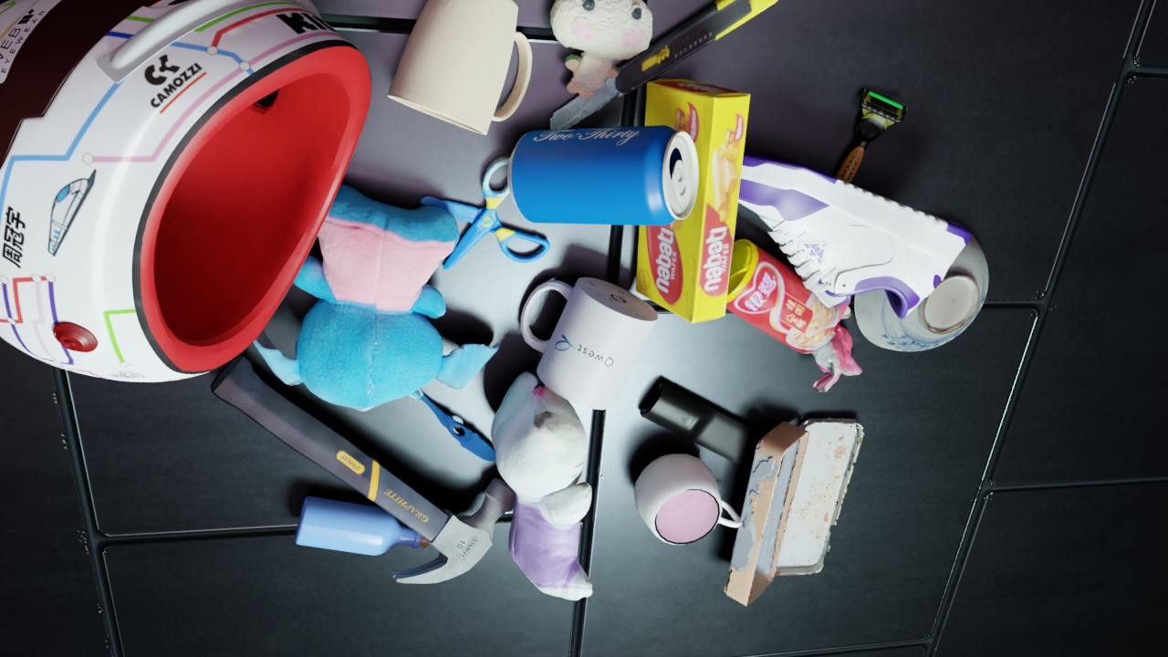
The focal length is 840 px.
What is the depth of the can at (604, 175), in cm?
69.3
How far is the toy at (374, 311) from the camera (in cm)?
73.6
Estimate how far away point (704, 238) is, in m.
0.721
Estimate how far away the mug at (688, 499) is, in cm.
90.0
